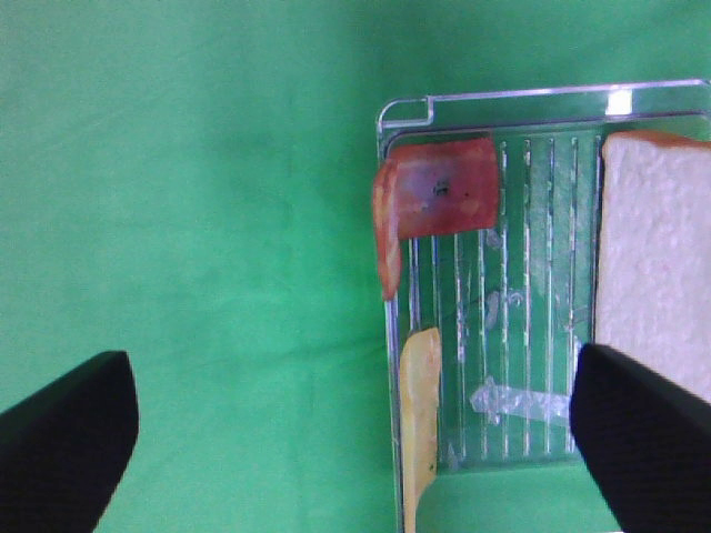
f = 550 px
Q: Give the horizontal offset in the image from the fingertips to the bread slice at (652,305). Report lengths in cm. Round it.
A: 12 to the right
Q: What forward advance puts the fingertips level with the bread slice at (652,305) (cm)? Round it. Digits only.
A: 10
